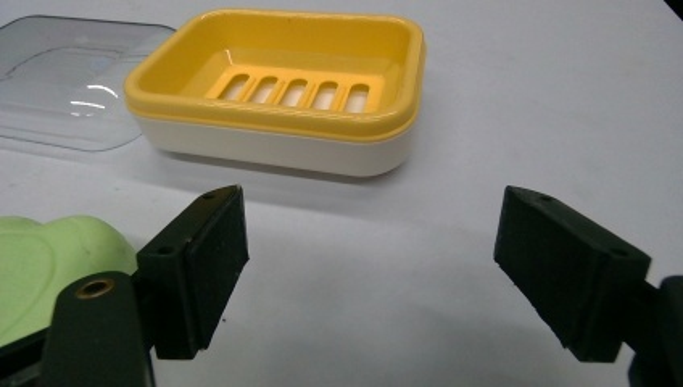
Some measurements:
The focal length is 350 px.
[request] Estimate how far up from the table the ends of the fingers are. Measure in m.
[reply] The drop is 0.028 metres.
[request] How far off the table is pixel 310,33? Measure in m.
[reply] Its height is 0.028 metres.
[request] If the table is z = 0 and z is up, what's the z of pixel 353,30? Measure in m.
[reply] It's 0.031 metres up.
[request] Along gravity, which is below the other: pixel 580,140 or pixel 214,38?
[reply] Pixel 580,140 is lower.
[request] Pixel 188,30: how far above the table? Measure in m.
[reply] Its height is 0.035 metres.
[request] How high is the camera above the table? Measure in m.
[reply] It's 0.119 metres up.
